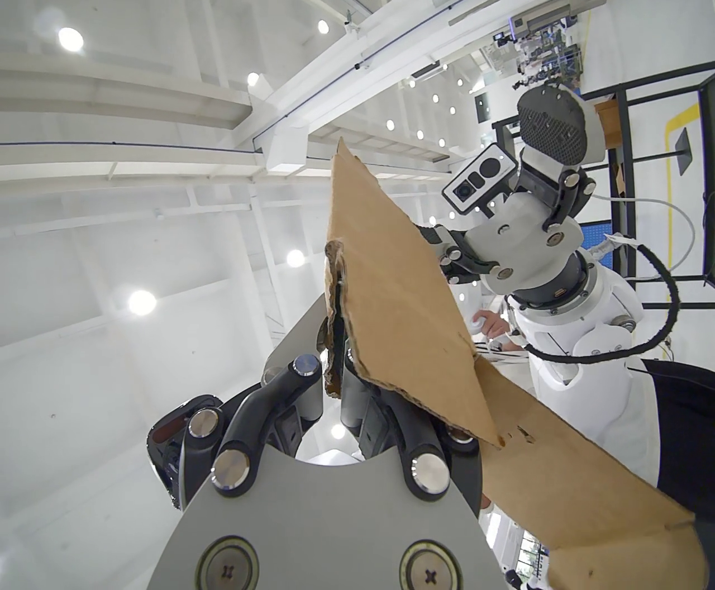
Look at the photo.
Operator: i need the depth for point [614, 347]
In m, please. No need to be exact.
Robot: Approx. 0.2 metres.
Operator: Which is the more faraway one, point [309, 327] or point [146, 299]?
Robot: Point [146, 299].
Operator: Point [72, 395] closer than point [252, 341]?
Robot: Yes.
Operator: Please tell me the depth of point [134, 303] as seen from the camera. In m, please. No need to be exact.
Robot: Approx. 2.6 metres.
